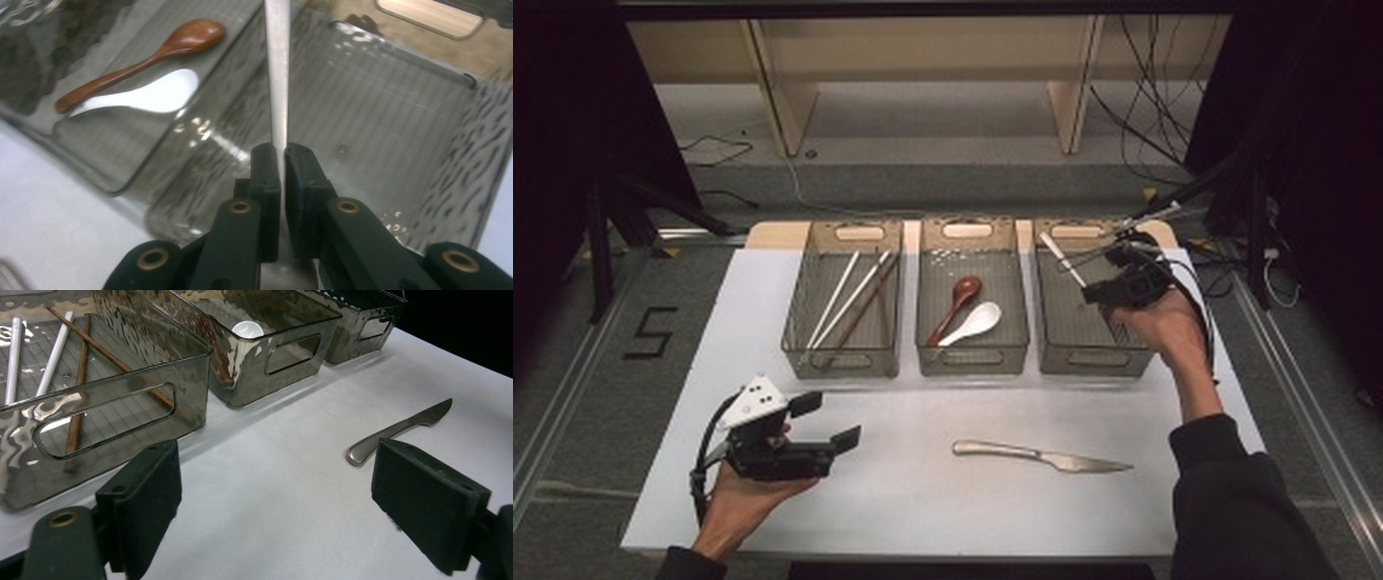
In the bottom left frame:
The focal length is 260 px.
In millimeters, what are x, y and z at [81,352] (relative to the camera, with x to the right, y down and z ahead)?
(-186, -89, 278)

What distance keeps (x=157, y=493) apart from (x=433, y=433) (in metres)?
0.33

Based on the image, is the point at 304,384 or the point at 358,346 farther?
the point at 358,346

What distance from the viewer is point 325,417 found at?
286 millimetres

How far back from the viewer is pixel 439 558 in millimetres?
71

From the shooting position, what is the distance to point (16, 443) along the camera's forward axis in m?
0.13

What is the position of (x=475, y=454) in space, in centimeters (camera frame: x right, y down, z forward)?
(24.3, 2.2, 28.8)

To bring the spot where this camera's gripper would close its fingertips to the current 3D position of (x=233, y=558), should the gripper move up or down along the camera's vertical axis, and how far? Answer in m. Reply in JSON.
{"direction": "down", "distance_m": 0.071}

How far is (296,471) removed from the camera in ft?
0.74

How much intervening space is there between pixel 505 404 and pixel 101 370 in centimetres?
54.5

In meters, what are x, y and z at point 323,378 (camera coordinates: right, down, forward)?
(0.088, -0.074, 0.342)

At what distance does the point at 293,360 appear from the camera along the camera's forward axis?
0.34 metres

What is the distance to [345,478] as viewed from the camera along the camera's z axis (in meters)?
0.23

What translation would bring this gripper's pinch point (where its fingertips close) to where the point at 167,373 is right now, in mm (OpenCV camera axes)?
(-68, -48, 58)

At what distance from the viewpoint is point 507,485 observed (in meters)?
0.26

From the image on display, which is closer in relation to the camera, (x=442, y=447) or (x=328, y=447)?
(x=328, y=447)

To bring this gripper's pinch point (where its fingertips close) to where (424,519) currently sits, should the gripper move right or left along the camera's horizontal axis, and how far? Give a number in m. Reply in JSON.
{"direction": "right", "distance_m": 0.039}

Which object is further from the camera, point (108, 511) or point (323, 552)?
point (323, 552)

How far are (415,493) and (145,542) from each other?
78 millimetres

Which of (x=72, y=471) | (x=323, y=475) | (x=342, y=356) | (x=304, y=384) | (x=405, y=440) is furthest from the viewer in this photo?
(x=342, y=356)

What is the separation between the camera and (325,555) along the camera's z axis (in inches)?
7.03

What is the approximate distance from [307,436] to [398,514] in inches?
6.90

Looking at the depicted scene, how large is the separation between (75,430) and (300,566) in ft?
0.64

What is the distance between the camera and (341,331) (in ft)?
1.08

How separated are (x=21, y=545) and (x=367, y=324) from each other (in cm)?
40.2

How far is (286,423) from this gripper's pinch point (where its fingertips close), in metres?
0.16

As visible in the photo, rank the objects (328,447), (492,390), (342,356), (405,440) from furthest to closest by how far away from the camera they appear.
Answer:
(492,390), (342,356), (405,440), (328,447)
